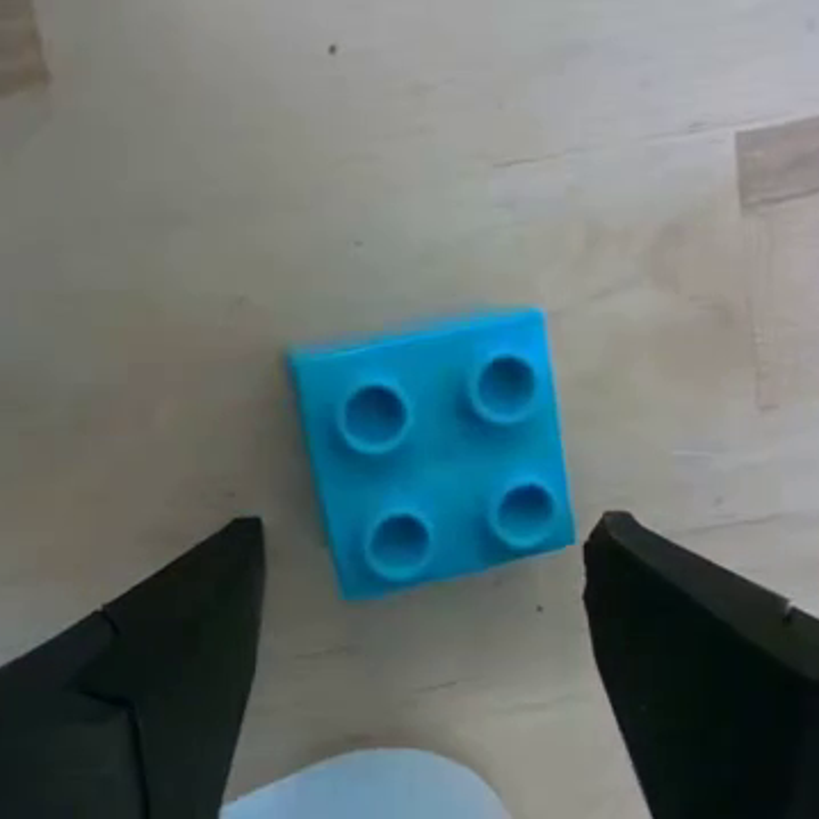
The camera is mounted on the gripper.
[request] Say the depth of the blue four-stud block @ 432,450. In centimetres, please. Number only.
[reply] 9.2
[request] In camera terms, does the TCP go up or down to point at the blue four-stud block @ 432,450?
[reply] up
